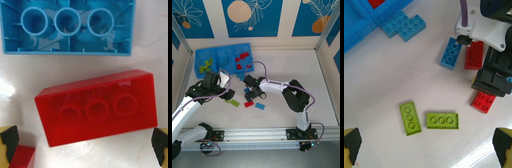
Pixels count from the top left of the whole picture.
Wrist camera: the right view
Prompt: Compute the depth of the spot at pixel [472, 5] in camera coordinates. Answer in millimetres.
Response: Close to 345 millimetres.

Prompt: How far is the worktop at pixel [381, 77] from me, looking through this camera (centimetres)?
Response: It's 30.6 centimetres away.

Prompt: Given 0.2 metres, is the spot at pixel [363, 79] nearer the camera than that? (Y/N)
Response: N

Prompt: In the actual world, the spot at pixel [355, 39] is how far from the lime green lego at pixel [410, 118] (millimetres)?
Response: Just about 205 millimetres.

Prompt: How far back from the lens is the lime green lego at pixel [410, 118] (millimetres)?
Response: Estimated at 282 millimetres.

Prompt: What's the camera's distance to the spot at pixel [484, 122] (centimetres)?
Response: About 28.7 centimetres from the camera.

